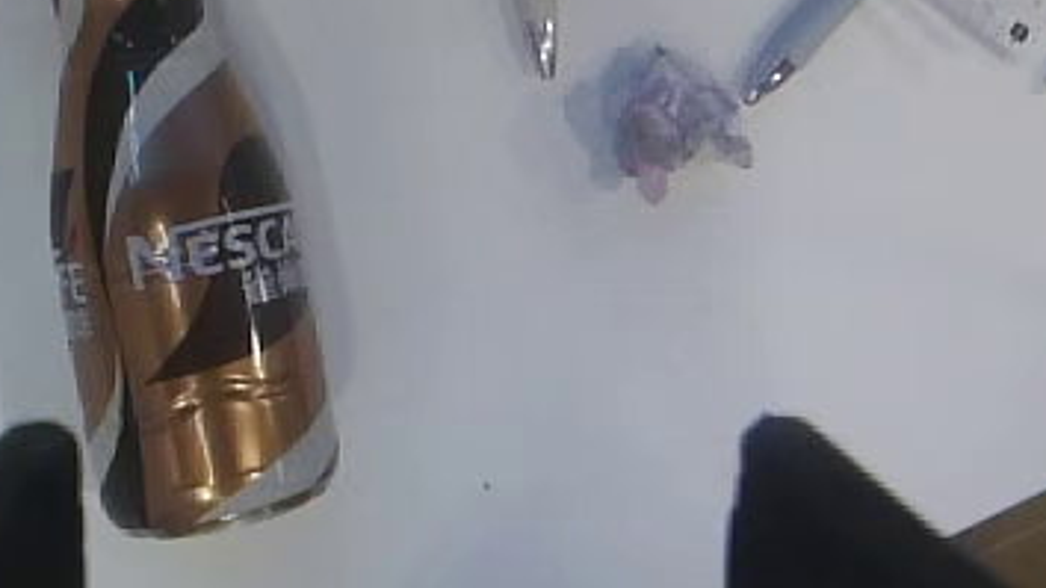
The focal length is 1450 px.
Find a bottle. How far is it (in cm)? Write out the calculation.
Pixel: (175, 220)
Edges: (53, 196), (273, 154)
Size in pixels = sqrt((273 - 53)^2 + (196 - 154)^2) = 224 px
Physical size: about 5.2 cm
Distance from the camera = focal length * physical size / size in pixels = 1450 * 5.2 / 224 = 33.7 cm
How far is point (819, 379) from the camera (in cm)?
42.4
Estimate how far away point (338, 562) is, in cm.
38.8
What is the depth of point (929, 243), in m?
0.43
